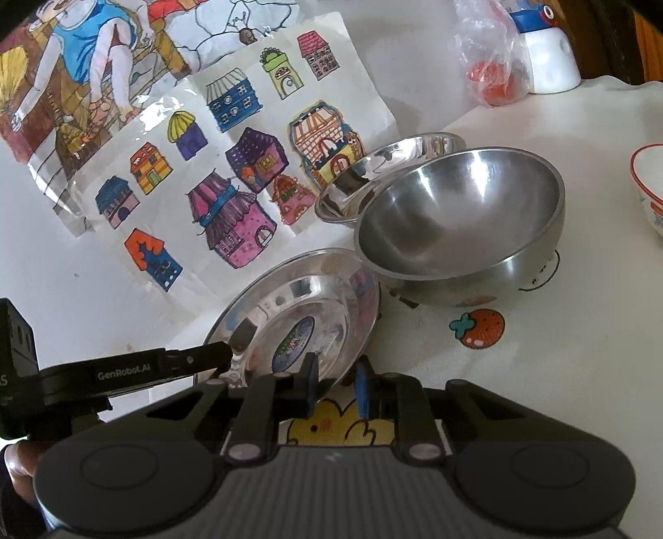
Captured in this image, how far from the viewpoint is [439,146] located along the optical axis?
0.911 feet

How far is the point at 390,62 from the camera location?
0.32 m

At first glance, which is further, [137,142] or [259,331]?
[137,142]

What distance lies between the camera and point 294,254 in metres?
0.33

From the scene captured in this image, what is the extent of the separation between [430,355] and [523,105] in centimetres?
38.0

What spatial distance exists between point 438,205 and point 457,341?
94mm

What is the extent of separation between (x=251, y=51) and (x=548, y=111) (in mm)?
362

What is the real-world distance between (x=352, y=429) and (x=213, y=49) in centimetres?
37.6

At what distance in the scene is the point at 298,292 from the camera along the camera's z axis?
0.721 feet

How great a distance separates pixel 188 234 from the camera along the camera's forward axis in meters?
0.32

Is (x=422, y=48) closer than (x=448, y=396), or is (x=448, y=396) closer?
(x=448, y=396)

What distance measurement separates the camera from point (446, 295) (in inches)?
5.04

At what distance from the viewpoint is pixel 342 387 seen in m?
0.17

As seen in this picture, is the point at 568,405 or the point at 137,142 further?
the point at 137,142

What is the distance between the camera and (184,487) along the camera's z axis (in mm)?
41

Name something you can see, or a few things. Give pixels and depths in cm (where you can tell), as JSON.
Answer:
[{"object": "printed tablecloth", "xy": [560, 372], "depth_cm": 11.0}, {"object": "deeper steel bowl", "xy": [460, 215], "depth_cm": 19.2}, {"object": "shallow steel dish", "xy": [394, 166]}]

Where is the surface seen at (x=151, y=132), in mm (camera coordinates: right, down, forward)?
(-196, -165, 254)

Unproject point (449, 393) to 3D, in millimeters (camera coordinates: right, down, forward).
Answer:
(34, 32, 84)
